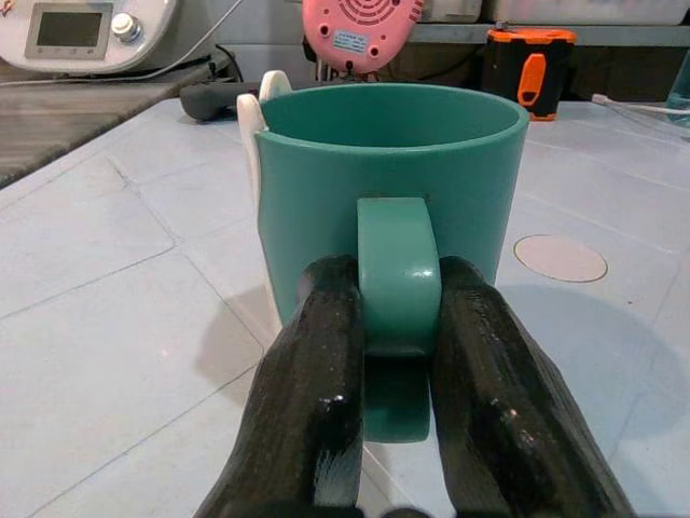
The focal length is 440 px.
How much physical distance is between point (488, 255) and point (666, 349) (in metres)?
0.12

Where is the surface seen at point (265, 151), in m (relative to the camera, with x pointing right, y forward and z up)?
(-0.020, 0.107, 0.025)

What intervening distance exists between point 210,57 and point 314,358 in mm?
855

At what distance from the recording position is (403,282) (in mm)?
75

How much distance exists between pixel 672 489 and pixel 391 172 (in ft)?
0.44

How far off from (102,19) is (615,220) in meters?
0.70

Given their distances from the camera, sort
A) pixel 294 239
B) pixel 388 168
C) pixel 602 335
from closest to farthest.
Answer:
1. pixel 388 168
2. pixel 294 239
3. pixel 602 335

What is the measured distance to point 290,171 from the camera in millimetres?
101

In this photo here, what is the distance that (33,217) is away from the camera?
28.9 centimetres

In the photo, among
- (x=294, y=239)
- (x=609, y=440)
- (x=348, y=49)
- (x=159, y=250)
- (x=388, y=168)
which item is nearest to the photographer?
(x=388, y=168)

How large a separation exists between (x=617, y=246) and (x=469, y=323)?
24.1cm

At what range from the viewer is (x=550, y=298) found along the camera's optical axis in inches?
8.53

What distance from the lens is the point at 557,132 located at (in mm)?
460

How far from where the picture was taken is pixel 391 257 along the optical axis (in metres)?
0.08

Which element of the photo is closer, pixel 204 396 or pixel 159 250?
pixel 204 396

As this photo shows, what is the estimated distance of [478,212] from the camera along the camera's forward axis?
0.11m

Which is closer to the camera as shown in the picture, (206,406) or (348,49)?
(206,406)

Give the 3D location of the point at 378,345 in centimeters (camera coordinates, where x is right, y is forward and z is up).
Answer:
(0.6, 7.7, -1.6)

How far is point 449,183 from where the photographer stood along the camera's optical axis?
0.10m

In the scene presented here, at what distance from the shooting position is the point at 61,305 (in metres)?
0.21

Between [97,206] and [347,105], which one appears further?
[97,206]

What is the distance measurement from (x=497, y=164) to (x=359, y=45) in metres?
0.47

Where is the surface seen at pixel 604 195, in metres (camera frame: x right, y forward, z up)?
(0.193, 0.324, 0.043)
